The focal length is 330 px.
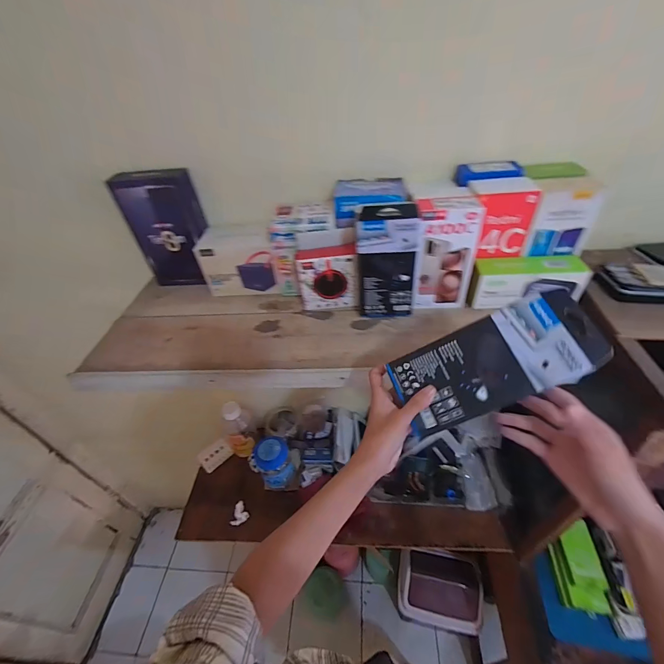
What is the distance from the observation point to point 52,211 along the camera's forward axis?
0.837 meters

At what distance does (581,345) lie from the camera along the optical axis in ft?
1.042

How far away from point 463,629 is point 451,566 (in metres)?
0.195

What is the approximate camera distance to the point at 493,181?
1.733 ft

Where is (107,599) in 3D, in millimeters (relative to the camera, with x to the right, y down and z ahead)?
(-865, 1034, 1270)

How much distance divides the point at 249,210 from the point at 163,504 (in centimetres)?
145.4

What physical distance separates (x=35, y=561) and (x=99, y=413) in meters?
0.453

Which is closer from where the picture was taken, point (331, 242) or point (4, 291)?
point (331, 242)

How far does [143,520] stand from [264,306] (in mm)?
1371

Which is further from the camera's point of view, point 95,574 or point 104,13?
point 95,574

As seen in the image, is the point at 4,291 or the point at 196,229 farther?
the point at 4,291

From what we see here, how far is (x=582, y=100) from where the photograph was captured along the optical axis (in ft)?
2.362

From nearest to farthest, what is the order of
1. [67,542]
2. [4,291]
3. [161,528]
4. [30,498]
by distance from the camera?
[4,291] < [30,498] < [67,542] < [161,528]

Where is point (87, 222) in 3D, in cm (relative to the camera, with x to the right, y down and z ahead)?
(-72.8, -32.5, 98.1)

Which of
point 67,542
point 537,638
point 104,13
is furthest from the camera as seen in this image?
point 67,542

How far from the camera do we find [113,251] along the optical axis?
44.52 inches

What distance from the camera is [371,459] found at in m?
0.359

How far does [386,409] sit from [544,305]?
0.197 meters

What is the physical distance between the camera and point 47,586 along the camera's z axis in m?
1.044

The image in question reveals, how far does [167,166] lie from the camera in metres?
0.583

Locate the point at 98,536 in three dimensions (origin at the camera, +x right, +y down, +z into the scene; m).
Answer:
(-0.877, 0.768, 1.238)

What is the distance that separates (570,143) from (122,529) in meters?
1.951

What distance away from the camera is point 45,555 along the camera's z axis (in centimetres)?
104.7
